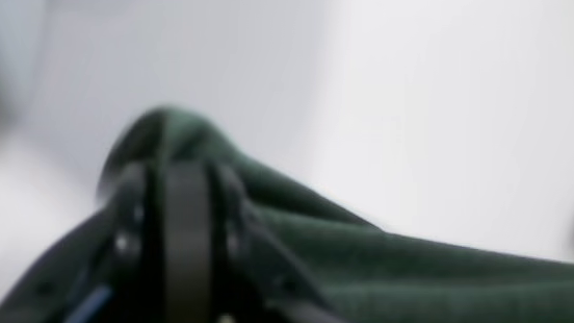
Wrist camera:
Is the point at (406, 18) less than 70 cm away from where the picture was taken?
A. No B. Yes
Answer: B
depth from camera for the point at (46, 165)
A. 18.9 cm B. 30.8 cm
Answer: B
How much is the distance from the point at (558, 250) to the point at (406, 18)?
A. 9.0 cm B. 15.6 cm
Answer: B
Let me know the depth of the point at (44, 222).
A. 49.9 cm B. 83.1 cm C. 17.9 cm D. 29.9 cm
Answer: D
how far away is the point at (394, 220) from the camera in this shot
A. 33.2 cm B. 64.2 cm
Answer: A
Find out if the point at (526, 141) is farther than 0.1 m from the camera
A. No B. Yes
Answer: B
